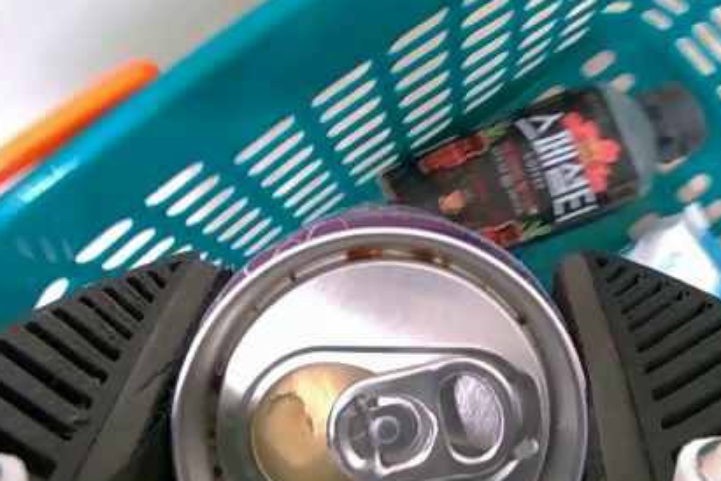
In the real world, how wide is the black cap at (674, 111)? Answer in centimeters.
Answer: 2.5 cm
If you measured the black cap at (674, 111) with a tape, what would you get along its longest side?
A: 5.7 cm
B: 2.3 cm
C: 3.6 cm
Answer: C: 3.6 cm
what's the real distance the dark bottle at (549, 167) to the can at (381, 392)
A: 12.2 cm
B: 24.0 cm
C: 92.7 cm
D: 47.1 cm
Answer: B: 24.0 cm
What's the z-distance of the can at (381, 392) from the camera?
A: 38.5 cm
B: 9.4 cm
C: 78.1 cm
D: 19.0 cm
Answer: B: 9.4 cm
